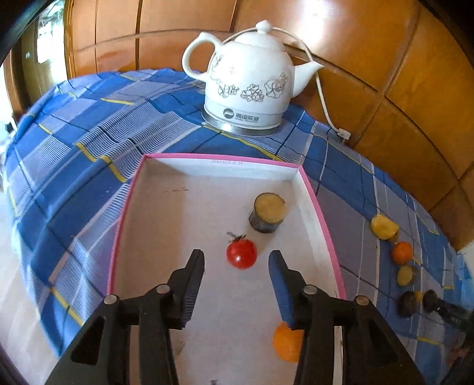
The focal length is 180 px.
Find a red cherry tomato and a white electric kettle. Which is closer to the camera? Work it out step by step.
Red cherry tomato: pixel (241, 253), depth ≈ 14.4 cm
White electric kettle: pixel (249, 85), depth ≈ 21.4 cm
Compare the depths: 14.4 < 21.4
Answer: red cherry tomato
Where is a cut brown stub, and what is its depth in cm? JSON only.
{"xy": [267, 213], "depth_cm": 16.8}
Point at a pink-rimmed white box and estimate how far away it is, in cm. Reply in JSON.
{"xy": [207, 167], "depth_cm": 20.2}
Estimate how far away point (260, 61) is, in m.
0.19
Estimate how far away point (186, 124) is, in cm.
27.2
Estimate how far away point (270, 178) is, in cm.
22.2
